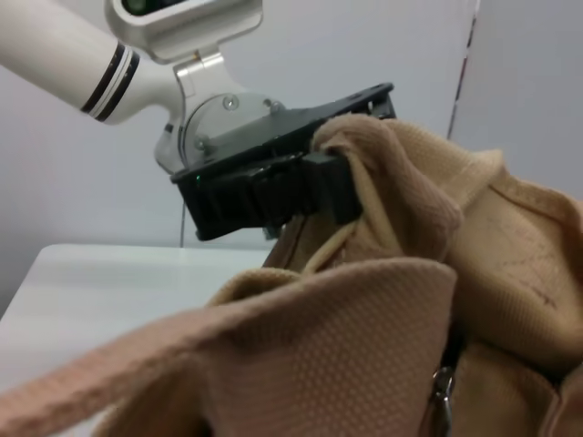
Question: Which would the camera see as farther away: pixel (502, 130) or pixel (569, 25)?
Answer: pixel (502, 130)

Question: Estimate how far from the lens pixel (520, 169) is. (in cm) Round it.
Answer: 77

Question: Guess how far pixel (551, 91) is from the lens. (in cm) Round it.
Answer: 70

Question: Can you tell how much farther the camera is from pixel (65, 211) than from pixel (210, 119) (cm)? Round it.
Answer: 45

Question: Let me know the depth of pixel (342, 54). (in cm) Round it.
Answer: 79

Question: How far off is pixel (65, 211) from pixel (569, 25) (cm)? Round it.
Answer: 69

